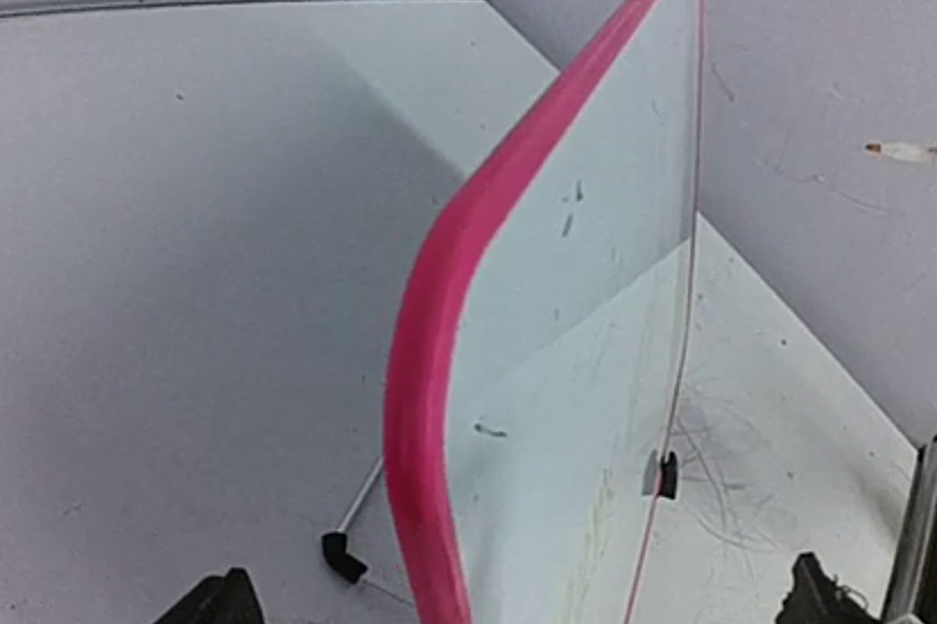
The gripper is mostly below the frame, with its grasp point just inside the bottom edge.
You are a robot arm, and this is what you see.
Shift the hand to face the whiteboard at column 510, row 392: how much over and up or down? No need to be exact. 2 mm to the left and 20 mm up
